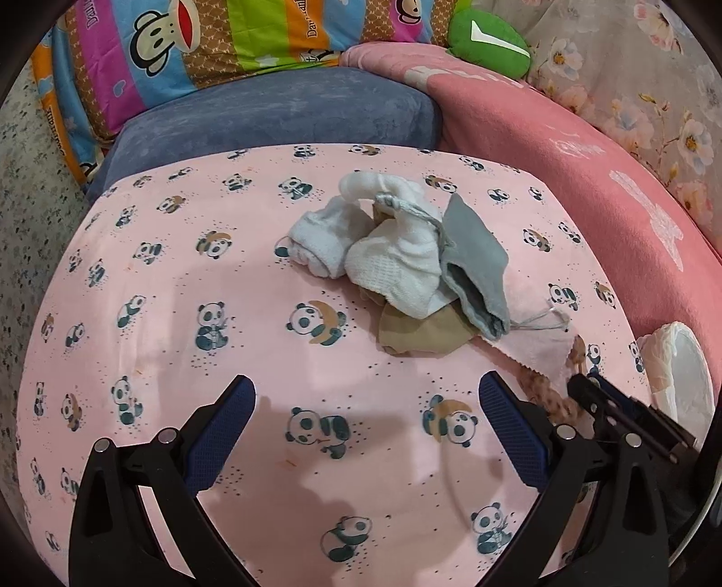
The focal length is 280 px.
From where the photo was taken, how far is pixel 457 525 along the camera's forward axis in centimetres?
11.1

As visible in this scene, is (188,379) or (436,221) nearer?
(436,221)

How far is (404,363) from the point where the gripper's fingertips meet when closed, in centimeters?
4.1

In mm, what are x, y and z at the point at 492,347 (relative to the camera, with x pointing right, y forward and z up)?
(86, 175, -35)

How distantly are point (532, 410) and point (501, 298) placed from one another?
9.4 cm

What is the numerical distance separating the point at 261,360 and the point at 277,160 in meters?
0.225

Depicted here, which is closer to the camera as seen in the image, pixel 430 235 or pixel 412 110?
pixel 430 235

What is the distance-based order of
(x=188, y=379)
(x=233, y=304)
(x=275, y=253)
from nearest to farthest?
(x=188, y=379), (x=233, y=304), (x=275, y=253)

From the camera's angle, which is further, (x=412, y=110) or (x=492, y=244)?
(x=412, y=110)

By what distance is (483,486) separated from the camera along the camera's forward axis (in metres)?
0.124

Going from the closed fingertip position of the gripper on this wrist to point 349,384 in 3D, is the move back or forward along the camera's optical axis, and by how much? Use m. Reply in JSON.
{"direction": "forward", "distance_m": 0.024}

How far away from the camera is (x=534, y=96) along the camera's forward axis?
55.9 centimetres

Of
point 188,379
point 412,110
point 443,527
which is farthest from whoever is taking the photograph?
point 412,110

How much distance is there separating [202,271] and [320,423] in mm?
142

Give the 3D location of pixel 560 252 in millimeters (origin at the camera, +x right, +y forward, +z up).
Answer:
(205, 241, 47)

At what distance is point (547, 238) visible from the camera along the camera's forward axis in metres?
0.250

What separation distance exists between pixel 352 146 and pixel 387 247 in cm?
23.8

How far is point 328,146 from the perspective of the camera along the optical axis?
0.299m

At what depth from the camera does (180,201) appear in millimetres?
233

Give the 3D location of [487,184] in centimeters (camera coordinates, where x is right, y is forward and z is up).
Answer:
(14.0, 28.7, 13.2)

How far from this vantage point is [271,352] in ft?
0.522

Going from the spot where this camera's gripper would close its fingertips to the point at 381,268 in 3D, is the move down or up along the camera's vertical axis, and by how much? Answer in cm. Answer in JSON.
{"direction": "up", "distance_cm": 4.8}

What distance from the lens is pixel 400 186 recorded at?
0.113 metres

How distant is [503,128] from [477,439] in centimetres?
50.8

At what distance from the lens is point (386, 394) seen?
0.501ft

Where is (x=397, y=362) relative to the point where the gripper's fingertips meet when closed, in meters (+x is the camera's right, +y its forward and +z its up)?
(0.018, 0.034, -0.005)

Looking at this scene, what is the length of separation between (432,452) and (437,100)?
2.154 feet
